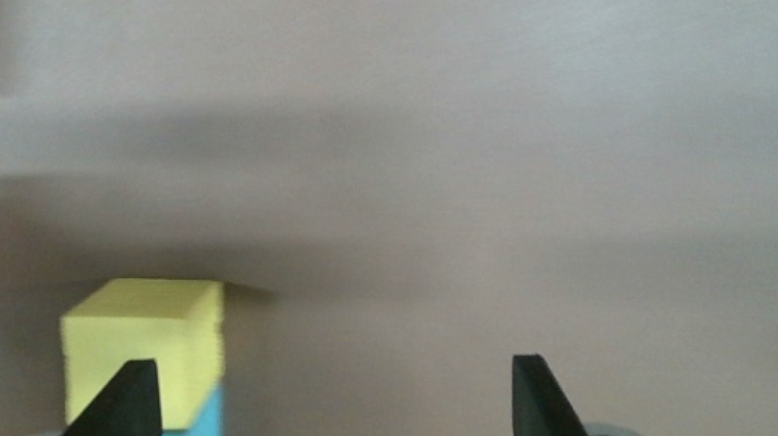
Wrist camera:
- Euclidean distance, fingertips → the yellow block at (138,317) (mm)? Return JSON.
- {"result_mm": 168}
